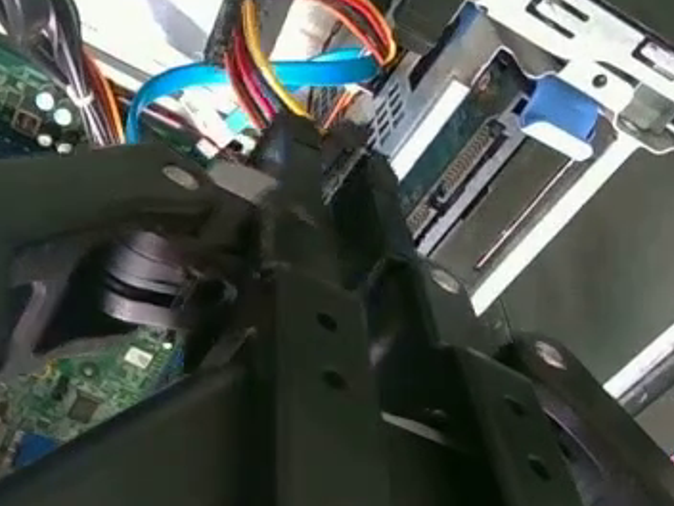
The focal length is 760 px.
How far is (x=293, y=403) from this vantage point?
7.6 cm

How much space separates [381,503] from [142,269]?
0.162ft

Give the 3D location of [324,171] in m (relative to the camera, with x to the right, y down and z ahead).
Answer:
(-0.002, -0.015, 0.143)

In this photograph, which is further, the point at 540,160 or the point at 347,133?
the point at 540,160

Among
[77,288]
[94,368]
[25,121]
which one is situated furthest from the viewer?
[94,368]

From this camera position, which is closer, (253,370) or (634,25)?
(253,370)

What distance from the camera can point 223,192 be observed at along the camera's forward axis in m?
0.113

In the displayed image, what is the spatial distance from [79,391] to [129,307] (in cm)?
34.6

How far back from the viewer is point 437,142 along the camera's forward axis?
0.192 metres

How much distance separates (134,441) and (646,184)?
0.228 m

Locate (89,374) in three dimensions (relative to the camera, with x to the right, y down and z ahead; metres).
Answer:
(-0.138, 0.068, 0.415)

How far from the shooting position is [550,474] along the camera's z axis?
3.44 inches

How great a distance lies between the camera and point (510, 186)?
0.625 ft

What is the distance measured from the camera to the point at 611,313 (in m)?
0.244

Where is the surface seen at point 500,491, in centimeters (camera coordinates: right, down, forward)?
(1.7, 2.5, 8.2)

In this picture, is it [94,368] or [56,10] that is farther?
[94,368]

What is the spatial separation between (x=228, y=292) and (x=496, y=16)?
81 millimetres

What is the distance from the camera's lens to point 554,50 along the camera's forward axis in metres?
0.155

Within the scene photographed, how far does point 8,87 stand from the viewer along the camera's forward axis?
0.315 m

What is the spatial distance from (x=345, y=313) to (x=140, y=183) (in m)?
0.034

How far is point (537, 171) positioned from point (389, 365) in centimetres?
8.9

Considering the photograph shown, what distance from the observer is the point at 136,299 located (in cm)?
10.5

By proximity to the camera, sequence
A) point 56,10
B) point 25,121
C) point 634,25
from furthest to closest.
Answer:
point 25,121 > point 56,10 > point 634,25
